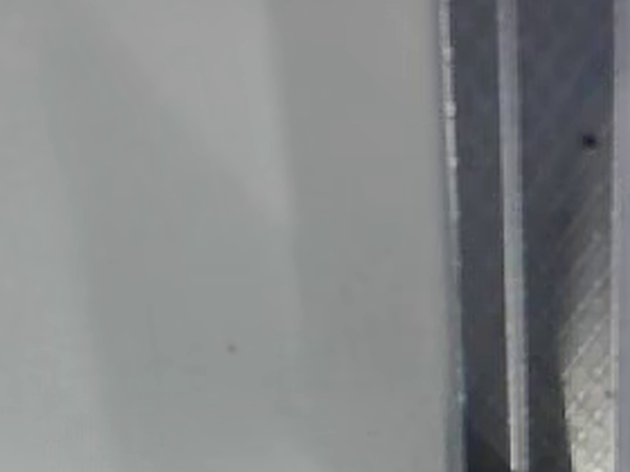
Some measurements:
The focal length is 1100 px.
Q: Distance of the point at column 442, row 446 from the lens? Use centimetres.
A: 13 centimetres
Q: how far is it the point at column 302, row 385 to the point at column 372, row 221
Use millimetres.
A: 22 millimetres
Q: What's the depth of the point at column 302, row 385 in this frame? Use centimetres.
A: 13 centimetres
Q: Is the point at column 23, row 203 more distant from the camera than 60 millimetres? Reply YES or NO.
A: YES
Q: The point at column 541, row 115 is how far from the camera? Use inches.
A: 4 inches
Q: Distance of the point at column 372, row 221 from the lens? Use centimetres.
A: 12 centimetres
